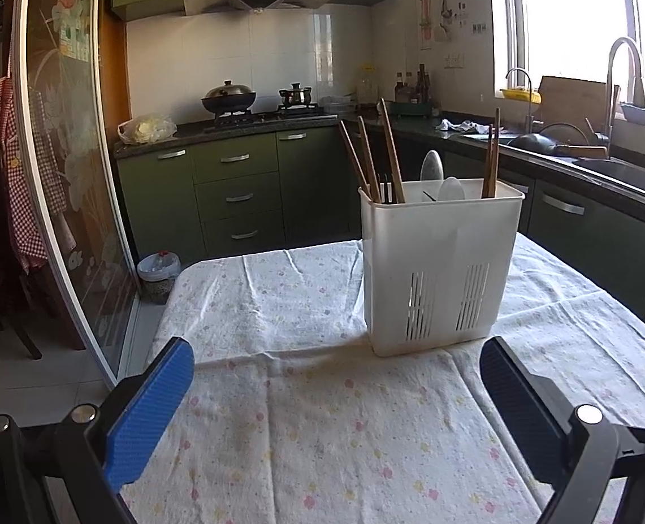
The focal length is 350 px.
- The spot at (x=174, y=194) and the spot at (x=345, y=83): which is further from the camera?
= spot at (x=345, y=83)
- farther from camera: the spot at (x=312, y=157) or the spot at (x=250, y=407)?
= spot at (x=312, y=157)
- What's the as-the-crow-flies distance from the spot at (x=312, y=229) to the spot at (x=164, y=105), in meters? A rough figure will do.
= 1.3
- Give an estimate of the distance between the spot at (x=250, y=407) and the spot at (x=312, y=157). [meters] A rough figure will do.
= 1.7
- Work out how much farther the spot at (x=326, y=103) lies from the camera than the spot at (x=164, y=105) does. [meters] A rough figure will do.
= 0.3
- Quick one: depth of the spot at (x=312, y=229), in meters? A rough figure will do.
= 2.1
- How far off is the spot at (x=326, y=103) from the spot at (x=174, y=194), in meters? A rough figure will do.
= 1.2
